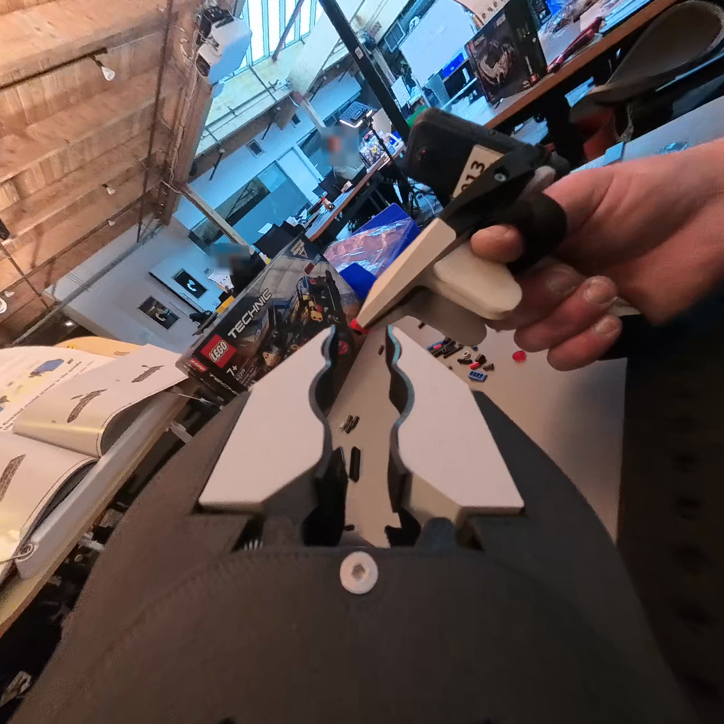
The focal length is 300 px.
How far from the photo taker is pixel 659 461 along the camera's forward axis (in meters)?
0.152

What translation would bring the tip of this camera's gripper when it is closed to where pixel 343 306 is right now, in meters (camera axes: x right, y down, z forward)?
(-0.031, -0.078, 0.353)

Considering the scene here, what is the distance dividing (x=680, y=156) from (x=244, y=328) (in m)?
0.384

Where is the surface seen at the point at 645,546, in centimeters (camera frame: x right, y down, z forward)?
(12.9, 8.4, 13.8)

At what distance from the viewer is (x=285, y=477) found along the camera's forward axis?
0.068 m

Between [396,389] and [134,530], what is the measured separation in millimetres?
77

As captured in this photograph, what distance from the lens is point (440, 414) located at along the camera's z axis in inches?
3.36

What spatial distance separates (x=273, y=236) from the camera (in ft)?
10.848

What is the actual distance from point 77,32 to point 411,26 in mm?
4260

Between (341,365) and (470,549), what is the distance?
1.376ft

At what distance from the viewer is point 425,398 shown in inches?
3.60

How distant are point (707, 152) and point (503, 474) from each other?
7.77 inches

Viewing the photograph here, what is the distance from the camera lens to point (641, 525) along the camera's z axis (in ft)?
0.472

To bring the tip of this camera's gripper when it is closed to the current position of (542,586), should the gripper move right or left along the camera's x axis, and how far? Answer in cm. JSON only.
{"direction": "right", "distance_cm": 2.8}

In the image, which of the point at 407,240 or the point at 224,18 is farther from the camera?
the point at 224,18

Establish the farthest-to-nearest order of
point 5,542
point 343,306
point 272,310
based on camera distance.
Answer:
1. point 343,306
2. point 272,310
3. point 5,542

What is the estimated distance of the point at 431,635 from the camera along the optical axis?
43 millimetres

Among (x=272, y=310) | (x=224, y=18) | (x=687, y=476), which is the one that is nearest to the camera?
(x=687, y=476)

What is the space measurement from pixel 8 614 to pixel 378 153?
3.505m

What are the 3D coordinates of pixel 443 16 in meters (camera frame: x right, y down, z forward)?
(1.093, -4.632, 4.067)

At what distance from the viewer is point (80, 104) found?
12.019 ft

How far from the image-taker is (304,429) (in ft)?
0.264

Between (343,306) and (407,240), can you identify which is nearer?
(343,306)

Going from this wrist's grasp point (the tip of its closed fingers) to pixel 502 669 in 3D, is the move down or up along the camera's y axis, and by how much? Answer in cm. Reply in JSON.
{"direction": "down", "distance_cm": 5.6}

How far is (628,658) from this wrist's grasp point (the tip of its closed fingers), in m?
0.128

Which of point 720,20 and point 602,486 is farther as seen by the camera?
point 720,20

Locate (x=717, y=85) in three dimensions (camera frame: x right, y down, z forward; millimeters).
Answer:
(1366, -1066, 1169)
